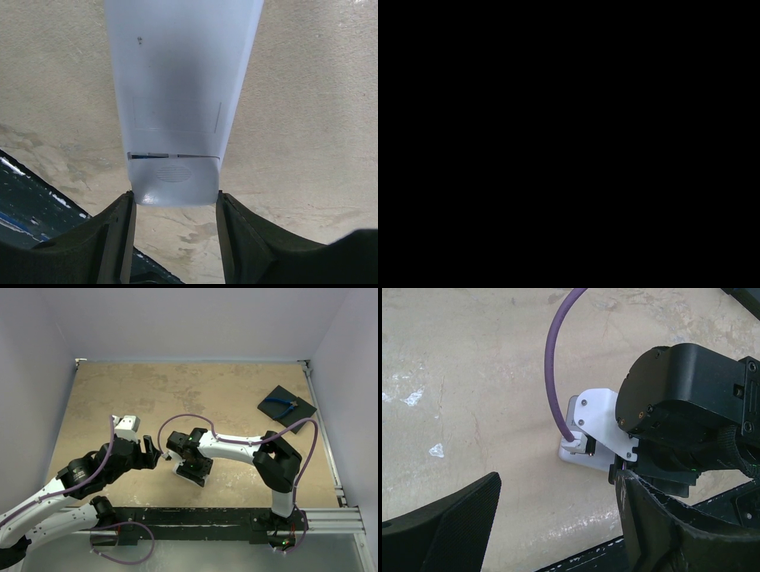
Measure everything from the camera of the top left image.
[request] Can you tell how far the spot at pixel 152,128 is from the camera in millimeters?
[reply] around 114 mm
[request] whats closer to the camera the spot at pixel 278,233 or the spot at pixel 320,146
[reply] the spot at pixel 278,233
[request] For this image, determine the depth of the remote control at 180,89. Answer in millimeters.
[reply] around 102 mm
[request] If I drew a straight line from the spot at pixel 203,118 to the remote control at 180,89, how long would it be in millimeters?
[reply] around 17 mm
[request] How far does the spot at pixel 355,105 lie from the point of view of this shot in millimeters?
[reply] around 133 mm
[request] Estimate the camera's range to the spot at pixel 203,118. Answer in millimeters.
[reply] around 111 mm
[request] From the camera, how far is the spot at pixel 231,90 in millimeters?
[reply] around 104 mm
